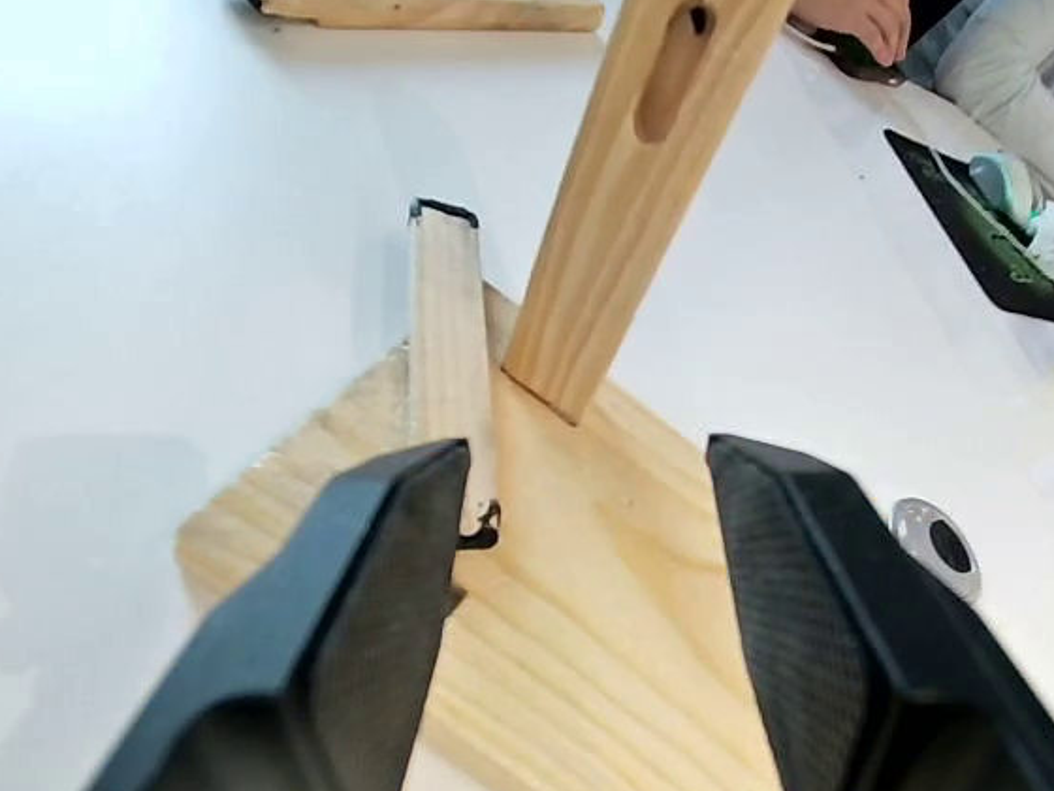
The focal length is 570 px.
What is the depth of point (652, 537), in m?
0.20
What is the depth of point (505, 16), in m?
0.34
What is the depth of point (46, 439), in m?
0.15
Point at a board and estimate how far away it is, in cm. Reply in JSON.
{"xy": [580, 709], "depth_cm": 16.0}
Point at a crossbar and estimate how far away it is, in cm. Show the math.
Pixel: (450, 351)
Endpoints: (408, 377), (491, 371)
Size in the image = √((491 - 408)² + (377 - 371)²) = 83 px
Actual size ≈ 2.7 cm
Distance from the camera = focal length · actual size / size in the image = 570 · 2.7 / 83 = 18.5 cm
